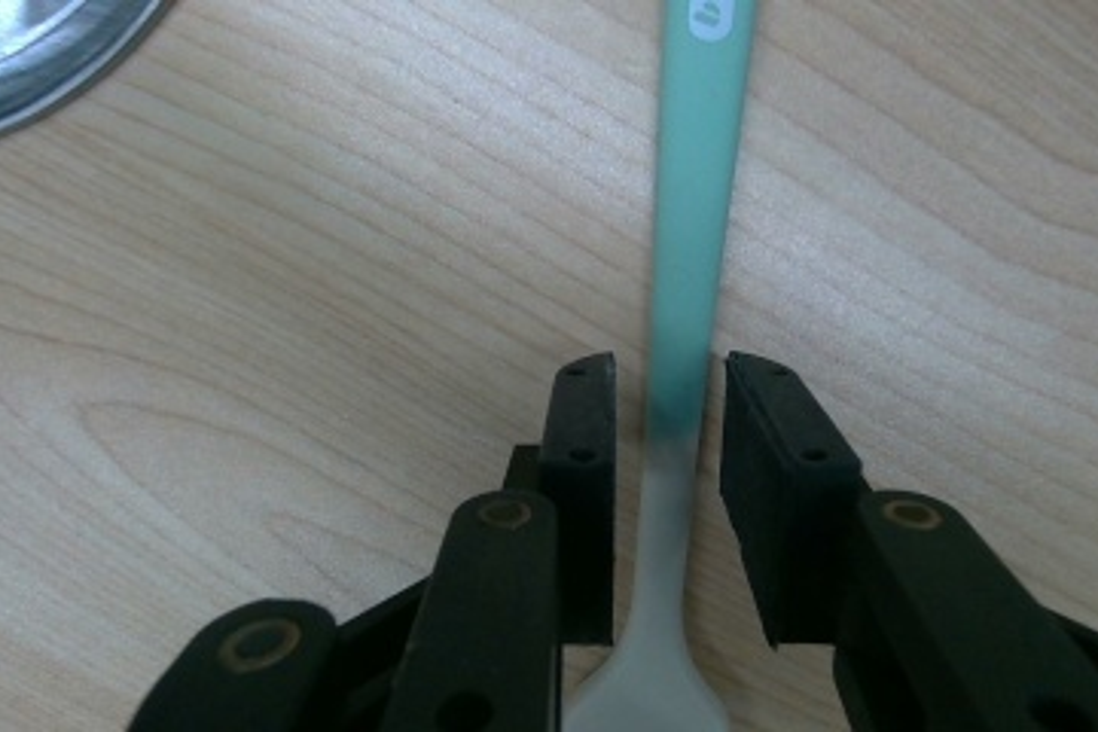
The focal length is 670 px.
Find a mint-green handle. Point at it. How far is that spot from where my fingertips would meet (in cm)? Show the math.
Where the fingertips would meet: at (667, 404), depth ≈ 11.2 cm
Mint-green handle: at (703, 59), depth ≈ 10.8 cm
Forward = object depth − fingertip depth = 10.8 − 11.2 = -0.4 cm
Right of the fingertips ≈ 0.6 cm
Down from the fingertips ≈ -5.6 cm
Distance = √(forward² + right² + down²) = √((-0.4)² + 0.6² + (-5.6)²) = 5.6 cm
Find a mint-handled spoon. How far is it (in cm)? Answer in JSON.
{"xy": [645, 693], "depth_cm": 10.8}
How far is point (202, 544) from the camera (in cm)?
12.4
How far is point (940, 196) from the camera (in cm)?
11.4
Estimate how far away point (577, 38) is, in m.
0.112
